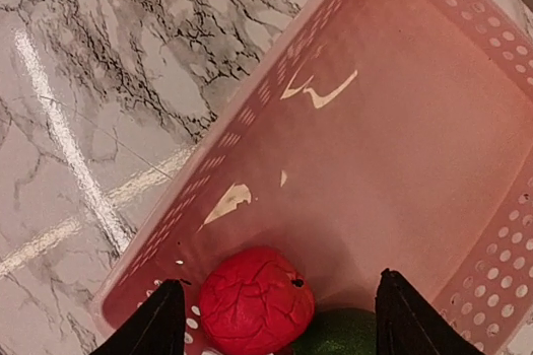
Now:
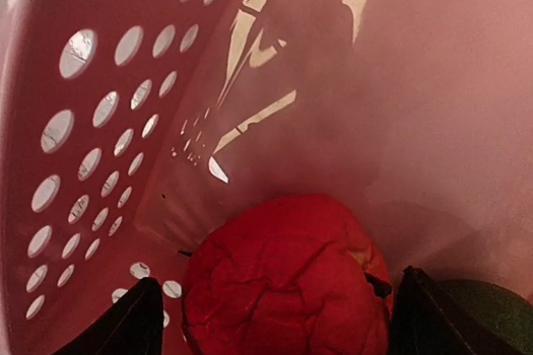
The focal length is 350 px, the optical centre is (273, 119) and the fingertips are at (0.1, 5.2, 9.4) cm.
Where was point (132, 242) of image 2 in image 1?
[153, 270]
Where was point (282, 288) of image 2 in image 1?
[250, 284]
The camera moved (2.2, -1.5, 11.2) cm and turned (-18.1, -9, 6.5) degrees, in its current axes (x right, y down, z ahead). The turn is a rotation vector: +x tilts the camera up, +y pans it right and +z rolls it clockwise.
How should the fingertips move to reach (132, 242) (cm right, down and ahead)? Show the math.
In image 1: (153, 270)
Lens distortion: large, but it mostly cancels out here
Without the rotation = (153, 270) rotated by (18.1, 9, -6.5) degrees = (229, 156)
Shift in x = 229 − 132 = 97 px
Pixels from centre = 229 − 273 = -44 px
Depth = (focal length × move right − pixels from centre × move ahead) ÷ shift = (350 × 2.2 − (-44) × 11.2) ÷ 97 = (770 − (-492.8)) ÷ 97 = 1262.8 ÷ 97 = 13.0 cm
Right of the camera ≈ -5.8 cm
Down from the camera ≈ 5.1 cm
Offset = (right, down, depth) − fingertips = (-5.8, 5.1, 13.0) − (0.1, 5.2, 9.4) = (-5.9, -0.1, 3.6) cm
Between the fingers? no
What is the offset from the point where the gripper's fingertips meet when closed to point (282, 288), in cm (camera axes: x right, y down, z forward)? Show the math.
In image 1: (250, 284)
Lens distortion: too large to triangulate
Estimated depth ≈ 7.8 cm
Right of the camera ≈ 0.2 cm
Down from the camera ≈ 4.1 cm
Offset = (right, down, depth) − fingertips = (0.2, 4.1, 7.8) − (0.1, 5.2, 9.4) = (0.1, -1.1, -1.6) cm
Between the fingers? maybe
